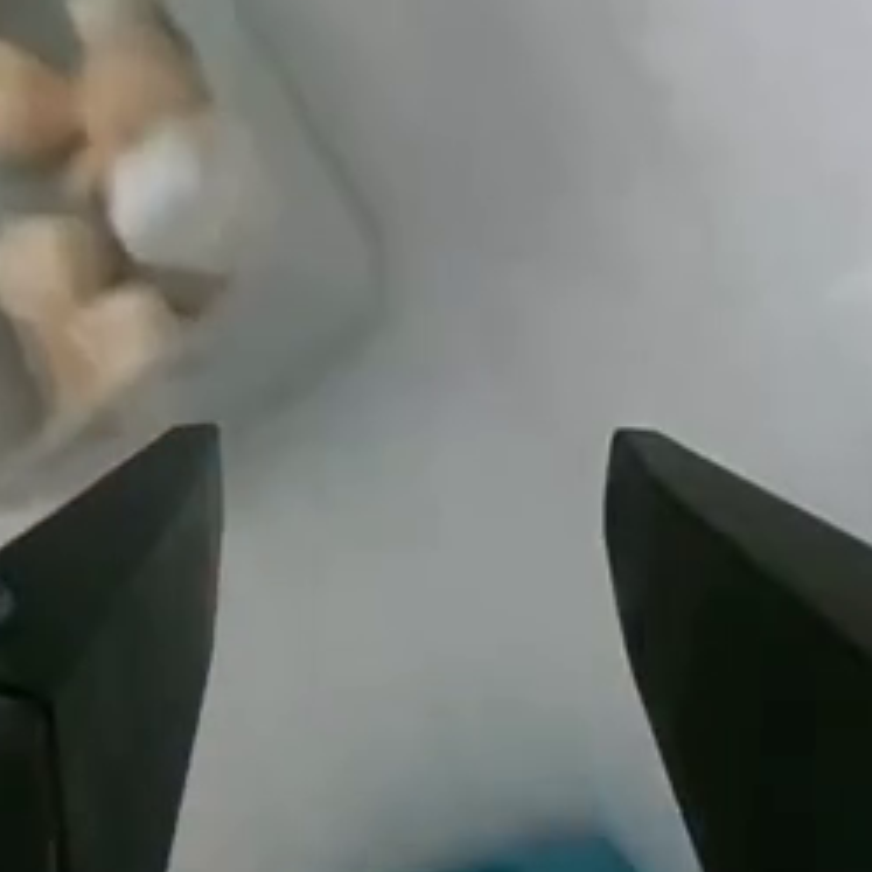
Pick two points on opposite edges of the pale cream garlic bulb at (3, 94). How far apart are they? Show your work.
Real size ≈ 3.8 cm
Edges: (3, 40), (3, 159)
Size in pixels = 159 - 40 = 119 px
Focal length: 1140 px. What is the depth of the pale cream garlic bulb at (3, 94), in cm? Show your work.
Depth = focal length × real size / size in pixels = 1140 × 3.8 / 119 = 36.4 cm
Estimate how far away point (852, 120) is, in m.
0.277
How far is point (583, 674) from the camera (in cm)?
28.6
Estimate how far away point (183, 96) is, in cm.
32.7
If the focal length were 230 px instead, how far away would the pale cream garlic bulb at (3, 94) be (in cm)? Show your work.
Depth = focal length × real size / size in pixels = 230 × 3.8 / 119 = 7.3 cm
